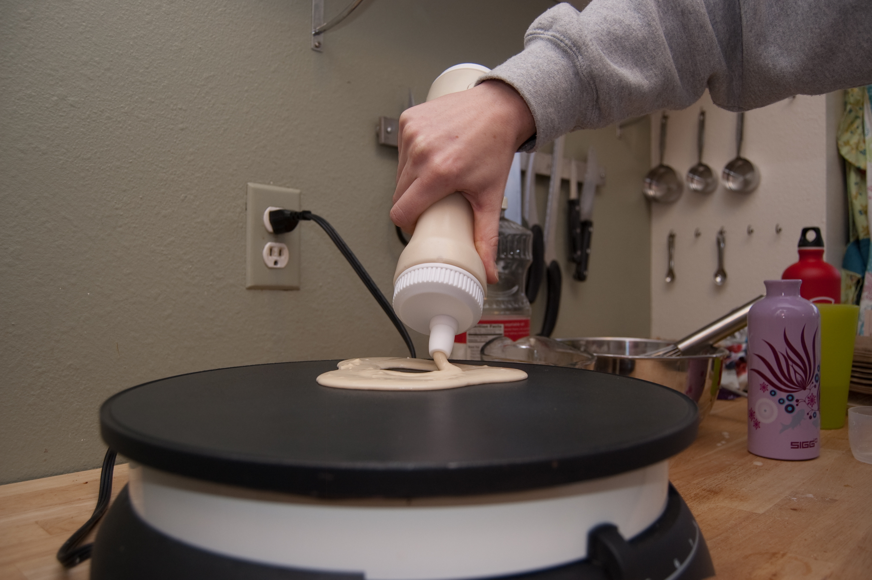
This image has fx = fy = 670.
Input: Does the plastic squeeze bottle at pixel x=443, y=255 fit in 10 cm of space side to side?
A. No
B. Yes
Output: B. Yes
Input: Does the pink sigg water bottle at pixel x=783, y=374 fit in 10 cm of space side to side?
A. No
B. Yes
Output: B. Yes
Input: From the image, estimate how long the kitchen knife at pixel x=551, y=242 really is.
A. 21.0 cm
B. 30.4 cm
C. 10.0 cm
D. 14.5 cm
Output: B. 30.4 cm
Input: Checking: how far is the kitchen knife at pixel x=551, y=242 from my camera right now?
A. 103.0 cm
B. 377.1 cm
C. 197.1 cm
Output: A. 103.0 cm
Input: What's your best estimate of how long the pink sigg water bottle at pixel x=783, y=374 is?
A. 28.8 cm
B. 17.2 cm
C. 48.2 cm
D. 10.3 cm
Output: B. 17.2 cm
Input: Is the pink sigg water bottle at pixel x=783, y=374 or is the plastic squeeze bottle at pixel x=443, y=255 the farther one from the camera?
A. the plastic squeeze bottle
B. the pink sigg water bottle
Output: B. the pink sigg water bottle
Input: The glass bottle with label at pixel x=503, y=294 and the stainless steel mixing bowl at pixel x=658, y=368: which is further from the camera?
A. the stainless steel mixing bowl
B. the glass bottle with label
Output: B. the glass bottle with label
